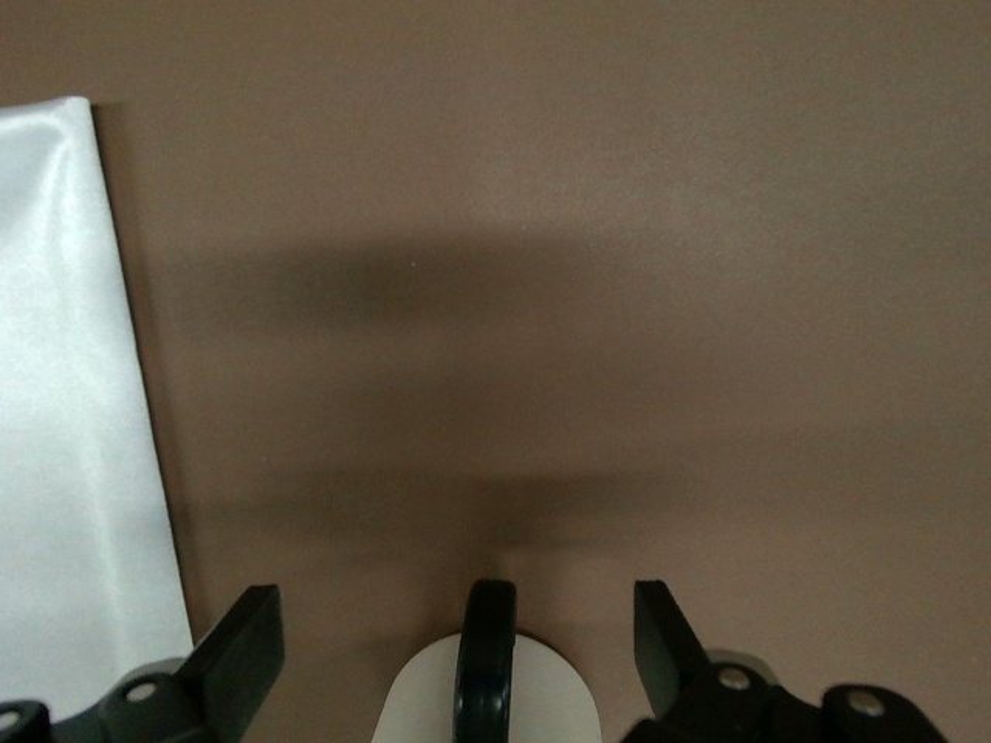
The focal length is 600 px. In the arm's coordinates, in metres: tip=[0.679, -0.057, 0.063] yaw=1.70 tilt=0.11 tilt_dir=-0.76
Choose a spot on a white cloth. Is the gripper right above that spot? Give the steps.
White cloth: pixel (90, 592)
Going straight down, the gripper lands at: (485, 491)
Offset right in the picture ≈ -0.171 m
Offset up in the picture ≈ -0.049 m
Picture right, in the arm's axes = (cos(yaw), sin(yaw)) = (cos(1.70), sin(1.70)) = (-0.129, 0.992)
Picture up, in the arm's axes = (-sin(yaw), cos(yaw)) = (-0.992, -0.129)
Move = offset right · picture right + offset up · picture up = -0.171 · (-0.129, 0.992) + (-0.049) · (-0.992, -0.129) = (0.071, -0.163) m
Target = tip + move = (0.679, -0.057) + (0.071, -0.163) = (0.750, -0.220) m
Length of the move = √(0.071² + (-0.163)²) = 0.178 m
Lined up (within 0.02 m)? 0.178 ≥ 0.02, so no
